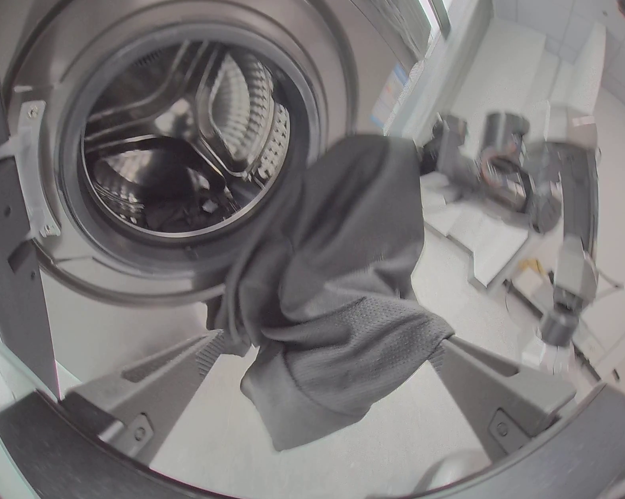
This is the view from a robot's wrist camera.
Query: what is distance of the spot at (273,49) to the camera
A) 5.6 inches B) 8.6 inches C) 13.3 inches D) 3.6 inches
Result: A) 5.6 inches
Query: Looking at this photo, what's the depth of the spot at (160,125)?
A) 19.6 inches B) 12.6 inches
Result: B) 12.6 inches
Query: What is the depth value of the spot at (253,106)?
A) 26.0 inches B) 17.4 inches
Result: B) 17.4 inches
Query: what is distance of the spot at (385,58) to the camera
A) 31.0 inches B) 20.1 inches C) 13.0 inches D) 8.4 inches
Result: D) 8.4 inches
